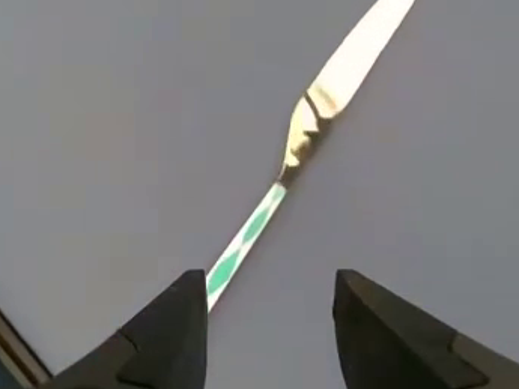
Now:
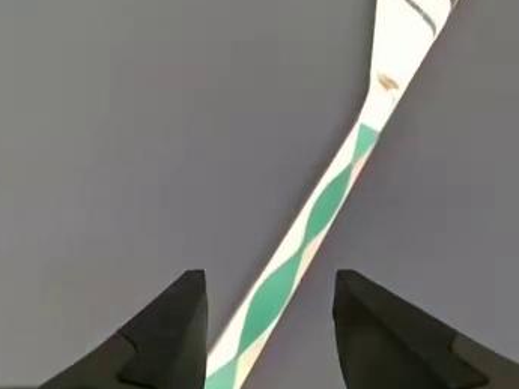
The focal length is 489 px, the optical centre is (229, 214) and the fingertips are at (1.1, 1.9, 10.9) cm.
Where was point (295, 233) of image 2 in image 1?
[237, 240]
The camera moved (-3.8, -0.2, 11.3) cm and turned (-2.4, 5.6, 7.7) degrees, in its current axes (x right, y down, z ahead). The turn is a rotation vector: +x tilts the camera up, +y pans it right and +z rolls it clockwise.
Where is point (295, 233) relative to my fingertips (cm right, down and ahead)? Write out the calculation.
Match in image 1: (237, 240)
Lens distortion: small
With the camera's turn undone = (237, 240) rotated by (2.4, -5.6, -7.7) degrees = (191, 221)
Shift in x = 191 − 295 = -104 px
Pixels from centre = 191 − 229 = -38 px
Depth = (focal length × move right − pixels from centre × move ahead) ÷ shift = (489 × (-3.8) − (-38) × 11.3) ÷ (-104) = (-1858.2 − (-429.4)) ÷ (-104) = -1428.8 ÷ (-104) = 13.7 cm
Right of the camera = (x − centre x) × depth ÷ focal length = (295 − 229) × 13.7 ÷ 489 = 1.8 cm
Down from the camera = (y − centre y) × depth ÷ focal length = (233 − 214) × 13.7 ÷ 489 = 0.5 cm
Offset = (right, down, depth) − fingertips = (1.8, 0.5, 13.7) − (1.1, 1.9, 10.9) = (0.7, -1.4, 2.8) cm
Is that point where the fingertips would close? no
